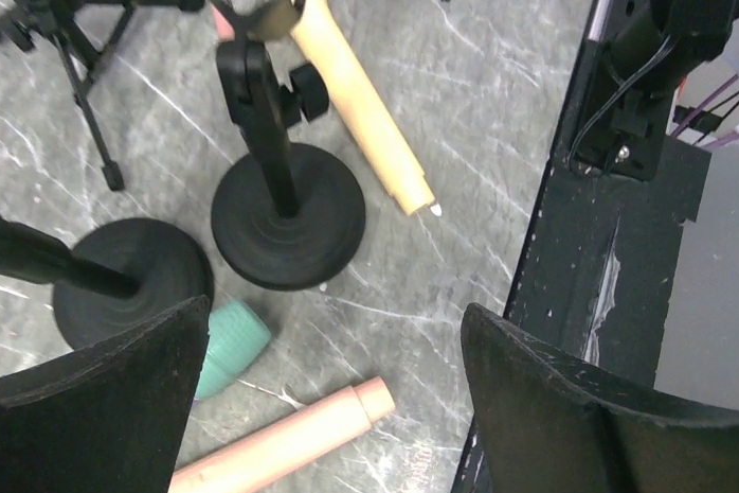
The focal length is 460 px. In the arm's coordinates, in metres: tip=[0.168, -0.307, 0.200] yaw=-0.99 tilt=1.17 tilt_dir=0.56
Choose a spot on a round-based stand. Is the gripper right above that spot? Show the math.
Round-based stand: pixel (286, 253)
Spot straight below the gripper: (331, 354)
Gap right in the image ~ -0.034 m
Gap up in the image ~ 0.068 m
Image right, in the arm's axes = (cos(yaw), sin(yaw)) = (cos(-0.99), sin(-0.99)) = (0.549, -0.836)
Image up, in the arm's axes = (-sin(yaw), cos(yaw)) = (0.836, 0.549)
Move = gap right * image right + gap up * image up = -0.034 * (0.549, -0.836) + 0.068 * (0.836, 0.549) = (0.038, 0.066) m
Target = tip + move = (0.168, -0.307) + (0.038, 0.066) = (0.206, -0.241) m
Distance to move = sqrt(0.038**2 + 0.066**2) = 0.076 m
Lined up (within 0.02 m)? 0.076 >= 0.02, so no
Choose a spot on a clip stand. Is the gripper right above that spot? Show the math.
Clip stand: pixel (133, 269)
Spot straight below the gripper: (331, 354)
Gap right in the image ~ -0.140 m
Gap up in the image ~ 0.053 m
Image right, in the arm's axes = (cos(yaw), sin(yaw)) = (cos(-0.99), sin(-0.99)) = (0.549, -0.836)
Image up, in the arm's axes = (-sin(yaw), cos(yaw)) = (0.836, 0.549)
Move = gap right * image right + gap up * image up = -0.140 * (0.549, -0.836) + 0.053 * (0.836, 0.549) = (-0.033, 0.146) m
Target = tip + move = (0.168, -0.307) + (-0.033, 0.146) = (0.135, -0.161) m
Distance to move = sqrt((-0.033)**2 + 0.146**2) = 0.150 m
Lined up (within 0.02 m)? 0.150 >= 0.02, so no
